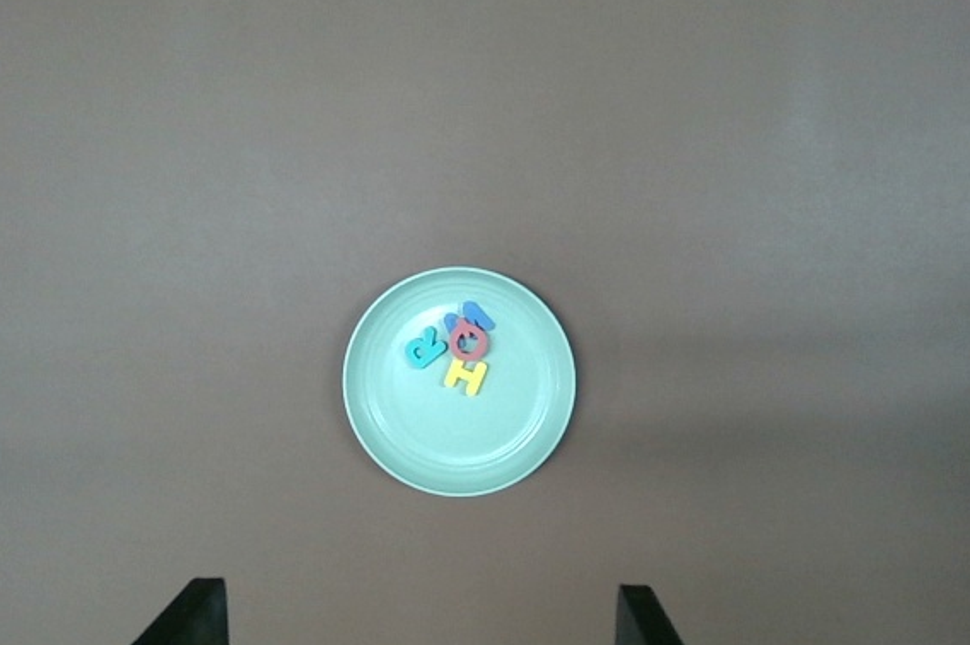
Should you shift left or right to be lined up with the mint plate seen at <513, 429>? My answer: right.
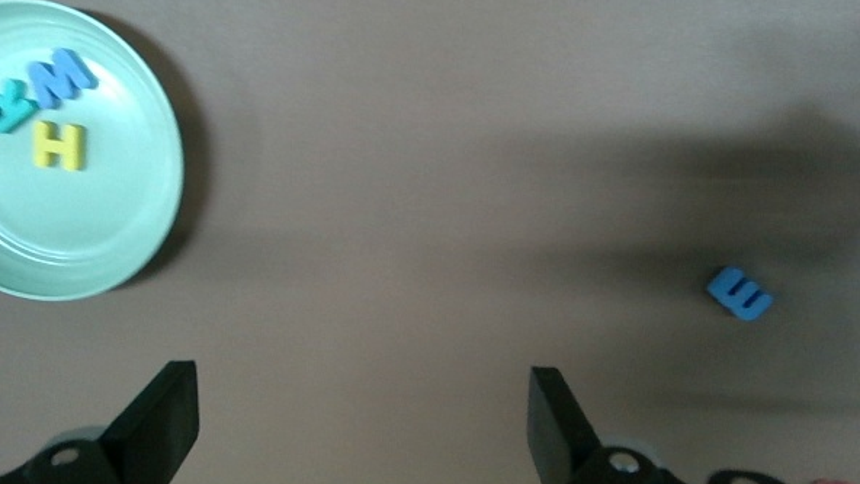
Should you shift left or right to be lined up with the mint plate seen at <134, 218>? My answer: left.
